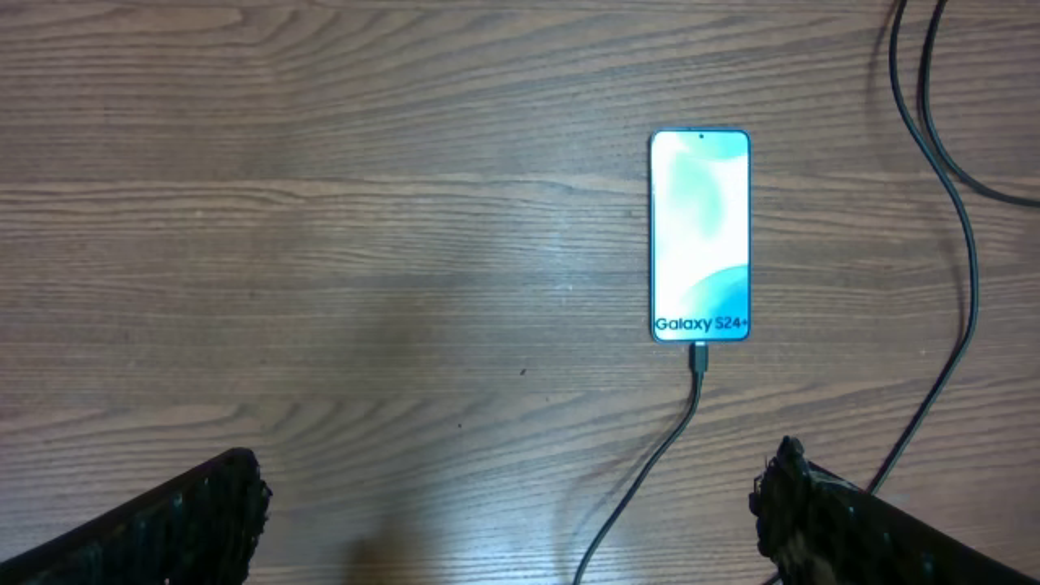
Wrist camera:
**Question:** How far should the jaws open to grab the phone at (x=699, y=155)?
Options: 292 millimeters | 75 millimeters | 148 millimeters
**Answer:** 75 millimeters

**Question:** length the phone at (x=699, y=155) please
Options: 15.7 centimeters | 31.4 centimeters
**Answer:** 15.7 centimeters

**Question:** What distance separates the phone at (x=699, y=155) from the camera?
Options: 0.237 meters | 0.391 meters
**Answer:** 0.391 meters

